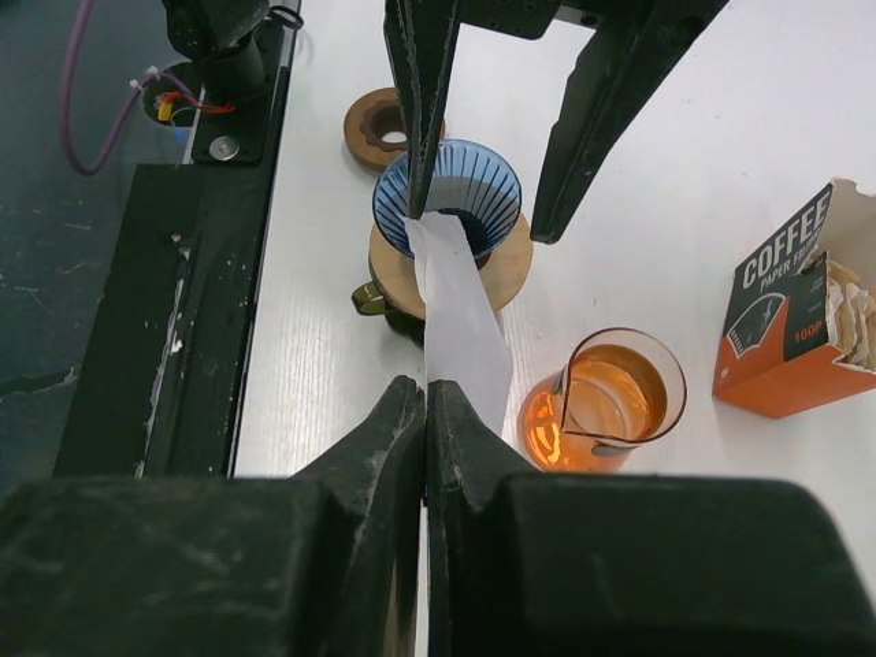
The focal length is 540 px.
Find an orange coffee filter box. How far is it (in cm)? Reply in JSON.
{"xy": [798, 341], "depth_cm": 35.2}
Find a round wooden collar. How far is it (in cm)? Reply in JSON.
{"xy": [503, 274], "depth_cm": 38.4}
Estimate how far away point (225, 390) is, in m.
0.44
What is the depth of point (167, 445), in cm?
42.5
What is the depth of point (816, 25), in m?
0.62
